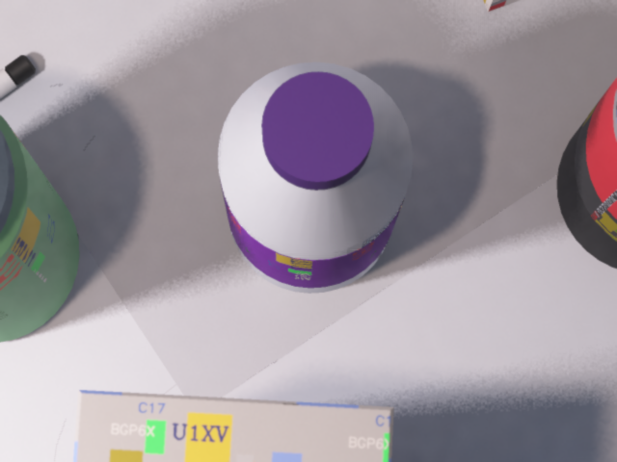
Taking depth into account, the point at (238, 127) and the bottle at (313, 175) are four centimetres apart.
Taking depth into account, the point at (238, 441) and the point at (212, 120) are twenty-five centimetres apart.
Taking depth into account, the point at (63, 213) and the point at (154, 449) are twenty centimetres apart.
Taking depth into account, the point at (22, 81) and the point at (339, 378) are fifteen centimetres apart.
